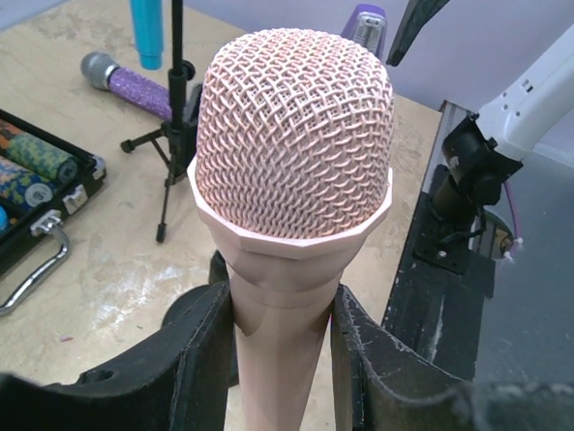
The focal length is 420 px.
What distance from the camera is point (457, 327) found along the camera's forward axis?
47.7 centimetres

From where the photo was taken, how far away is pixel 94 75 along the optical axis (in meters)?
0.60

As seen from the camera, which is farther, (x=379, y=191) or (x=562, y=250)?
(x=562, y=250)

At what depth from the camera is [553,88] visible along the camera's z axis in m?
0.41

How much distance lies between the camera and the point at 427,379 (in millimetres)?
68

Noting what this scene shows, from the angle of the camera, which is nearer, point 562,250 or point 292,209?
point 292,209

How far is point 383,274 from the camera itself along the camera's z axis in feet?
1.69

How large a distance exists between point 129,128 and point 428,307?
18.37 inches

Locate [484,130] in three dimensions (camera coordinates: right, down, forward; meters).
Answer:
(0.229, -0.099, 0.472)

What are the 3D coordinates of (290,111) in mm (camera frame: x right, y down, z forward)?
(1, -19, 78)

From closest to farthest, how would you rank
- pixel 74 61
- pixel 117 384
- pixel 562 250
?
pixel 117 384 → pixel 562 250 → pixel 74 61

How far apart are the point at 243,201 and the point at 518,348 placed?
50.6 centimetres

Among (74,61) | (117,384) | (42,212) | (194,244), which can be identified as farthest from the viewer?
(74,61)

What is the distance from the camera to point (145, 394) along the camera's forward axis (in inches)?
2.46

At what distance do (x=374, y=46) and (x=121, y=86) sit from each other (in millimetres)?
357

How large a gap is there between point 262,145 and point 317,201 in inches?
0.62

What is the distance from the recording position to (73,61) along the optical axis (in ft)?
2.18

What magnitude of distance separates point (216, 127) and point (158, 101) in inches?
21.90

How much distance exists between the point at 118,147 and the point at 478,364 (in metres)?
0.52

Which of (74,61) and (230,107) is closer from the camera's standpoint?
(230,107)

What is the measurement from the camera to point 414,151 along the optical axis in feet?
2.24

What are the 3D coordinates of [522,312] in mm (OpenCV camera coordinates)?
(298, 122, 508)

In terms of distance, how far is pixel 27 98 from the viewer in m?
0.59
